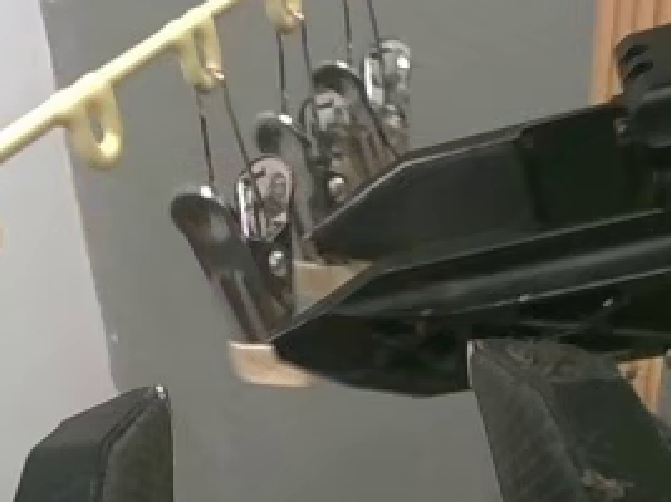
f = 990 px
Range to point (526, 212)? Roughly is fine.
Looks like 189 millimeters.
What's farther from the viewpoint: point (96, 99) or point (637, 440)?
It would be point (96, 99).
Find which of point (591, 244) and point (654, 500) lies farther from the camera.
Point (591, 244) is farther.
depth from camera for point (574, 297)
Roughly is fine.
151 millimeters from the camera.
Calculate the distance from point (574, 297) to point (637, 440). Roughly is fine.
It comes to 75 millimeters.
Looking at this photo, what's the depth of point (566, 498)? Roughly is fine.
75 millimeters or so.
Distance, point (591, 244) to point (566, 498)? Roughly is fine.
It comes to 84 millimeters.
